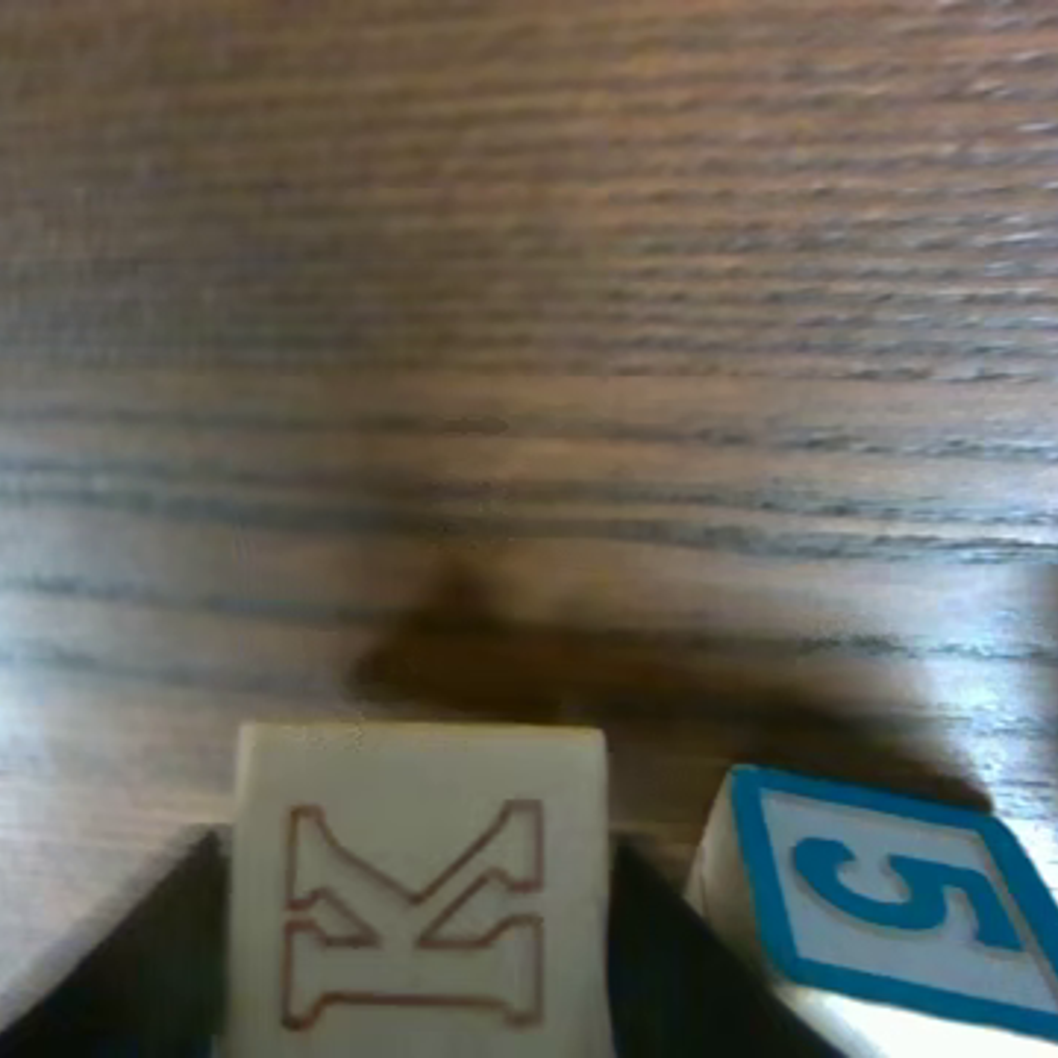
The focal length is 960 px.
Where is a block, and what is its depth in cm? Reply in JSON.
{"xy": [424, 827], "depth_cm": 8.6}
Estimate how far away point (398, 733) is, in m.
0.088
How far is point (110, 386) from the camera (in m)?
0.100
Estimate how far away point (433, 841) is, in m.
0.086
